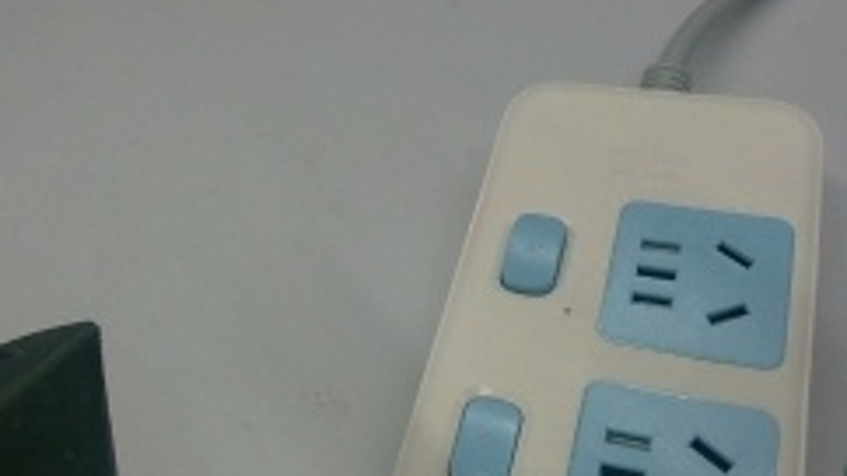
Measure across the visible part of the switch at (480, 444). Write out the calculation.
True span ≈ 1.1 cm
Opposite edges: (455, 438), (513, 452)
Span in the image = √((513 - 455)² + (452 - 438)²) = 60 px
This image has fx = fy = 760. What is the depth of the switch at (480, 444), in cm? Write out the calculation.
Depth = focal length · true span / span in the image = 760 · 1.1 / 60 = 13.9 cm
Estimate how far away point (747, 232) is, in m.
0.151
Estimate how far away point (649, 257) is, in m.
0.153
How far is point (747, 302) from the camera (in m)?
0.144
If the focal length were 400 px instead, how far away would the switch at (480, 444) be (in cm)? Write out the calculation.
Depth = focal length · true span / span in the image = 400 · 1.1 / 60 = 7.3 cm
